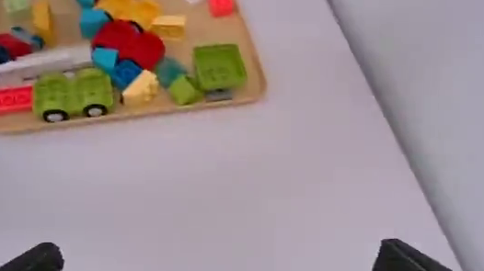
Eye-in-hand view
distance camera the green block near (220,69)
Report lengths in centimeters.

~48.5 centimeters

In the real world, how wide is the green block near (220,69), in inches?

~2.6 inches

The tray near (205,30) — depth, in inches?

~22.4 inches

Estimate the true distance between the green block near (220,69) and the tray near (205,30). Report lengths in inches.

~4.5 inches

